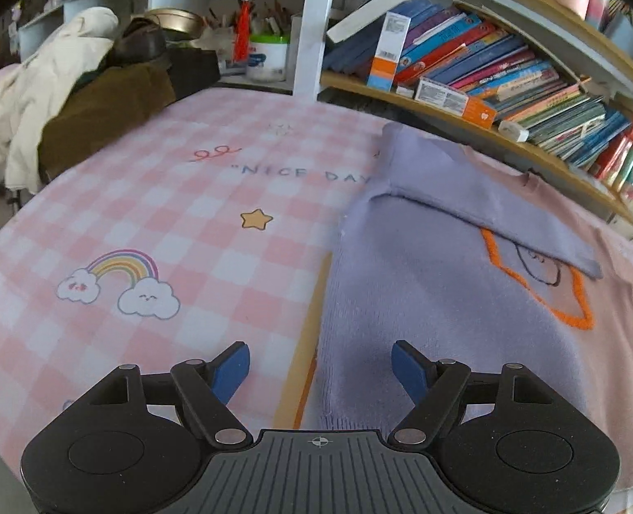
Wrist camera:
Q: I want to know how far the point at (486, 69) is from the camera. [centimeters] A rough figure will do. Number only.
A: 41
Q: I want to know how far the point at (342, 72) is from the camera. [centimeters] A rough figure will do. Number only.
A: 51
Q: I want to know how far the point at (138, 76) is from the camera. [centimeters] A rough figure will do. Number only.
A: 32
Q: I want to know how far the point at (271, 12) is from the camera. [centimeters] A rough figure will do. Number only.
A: 53
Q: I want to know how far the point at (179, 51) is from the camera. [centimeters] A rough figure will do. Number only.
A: 45
